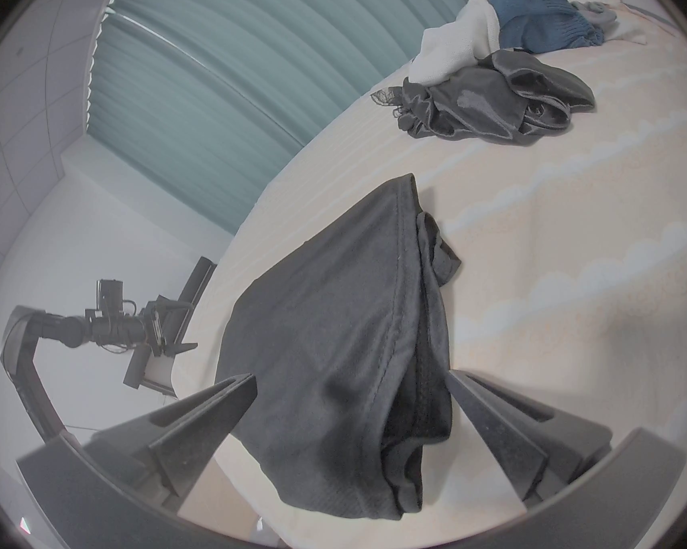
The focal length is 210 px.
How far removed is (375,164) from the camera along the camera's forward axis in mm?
282

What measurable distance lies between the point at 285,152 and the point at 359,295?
6.020 ft

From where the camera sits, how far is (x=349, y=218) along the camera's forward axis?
18.6 centimetres

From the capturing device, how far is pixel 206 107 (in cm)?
119.6

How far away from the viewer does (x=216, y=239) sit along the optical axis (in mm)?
2351

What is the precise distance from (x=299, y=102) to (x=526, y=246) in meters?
1.697

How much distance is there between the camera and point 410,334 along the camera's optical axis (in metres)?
0.101

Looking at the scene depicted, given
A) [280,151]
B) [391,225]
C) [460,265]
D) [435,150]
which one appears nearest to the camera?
[460,265]

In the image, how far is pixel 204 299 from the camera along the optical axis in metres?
0.867

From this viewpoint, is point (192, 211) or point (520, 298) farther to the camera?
point (192, 211)

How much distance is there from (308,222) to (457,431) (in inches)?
13.36

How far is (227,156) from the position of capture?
5.248 ft

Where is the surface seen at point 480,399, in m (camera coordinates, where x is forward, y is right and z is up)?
(0.060, 0.049, -0.045)

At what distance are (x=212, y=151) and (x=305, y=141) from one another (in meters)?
0.919

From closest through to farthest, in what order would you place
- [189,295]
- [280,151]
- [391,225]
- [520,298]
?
[520,298], [391,225], [280,151], [189,295]

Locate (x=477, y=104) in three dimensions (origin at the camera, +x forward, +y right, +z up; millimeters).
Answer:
(133, 120, 153)

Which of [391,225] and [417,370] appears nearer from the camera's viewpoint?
[417,370]

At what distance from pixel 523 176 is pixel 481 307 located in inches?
3.99

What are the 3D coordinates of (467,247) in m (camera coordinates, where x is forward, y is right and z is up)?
(0.120, 0.079, 0.017)

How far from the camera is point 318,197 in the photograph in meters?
0.384

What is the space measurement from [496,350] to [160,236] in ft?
9.750

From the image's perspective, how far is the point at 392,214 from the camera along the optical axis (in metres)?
0.153

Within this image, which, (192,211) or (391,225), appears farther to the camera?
(192,211)
